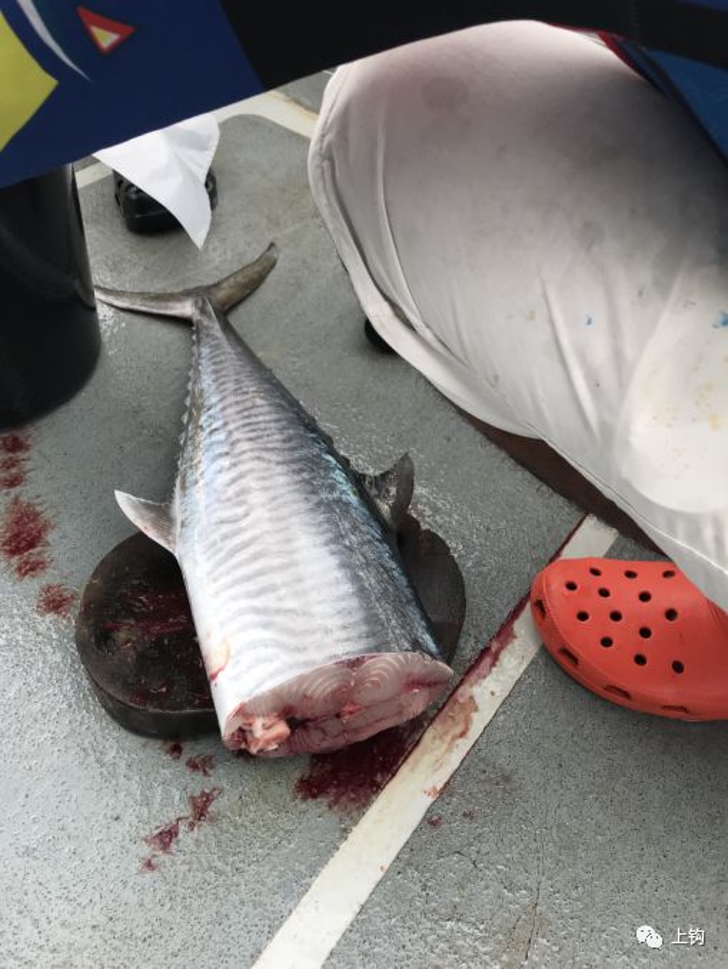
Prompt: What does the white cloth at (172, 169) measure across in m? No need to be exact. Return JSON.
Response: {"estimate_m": 0.1}

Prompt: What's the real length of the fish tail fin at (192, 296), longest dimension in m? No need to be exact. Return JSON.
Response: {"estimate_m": 0.2}

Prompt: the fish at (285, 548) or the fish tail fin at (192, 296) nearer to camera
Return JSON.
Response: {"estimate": "fish"}

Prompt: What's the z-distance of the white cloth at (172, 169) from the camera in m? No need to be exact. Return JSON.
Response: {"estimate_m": 1.3}

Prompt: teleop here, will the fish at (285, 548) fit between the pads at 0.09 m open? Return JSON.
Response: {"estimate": false}

